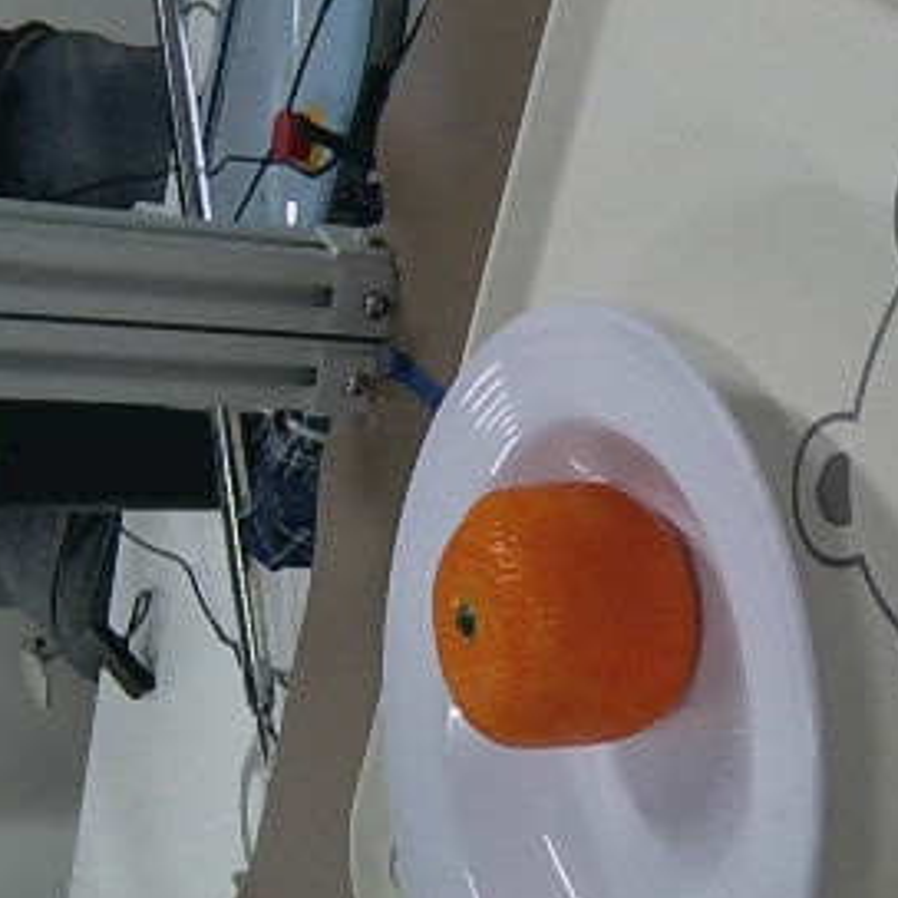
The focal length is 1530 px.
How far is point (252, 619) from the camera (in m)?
0.994
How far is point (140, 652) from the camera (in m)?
1.352
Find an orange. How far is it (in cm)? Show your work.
Pixel: (569, 612)
Edge pixels: (434, 614), (698, 614)
Span in pixels = 698 - 434 = 264 px
Real span ≈ 6.8 cm
Distance = focal length * real span / span in pixels = 1530 * 6.8 / 264 = 39.4 cm
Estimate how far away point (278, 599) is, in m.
0.969
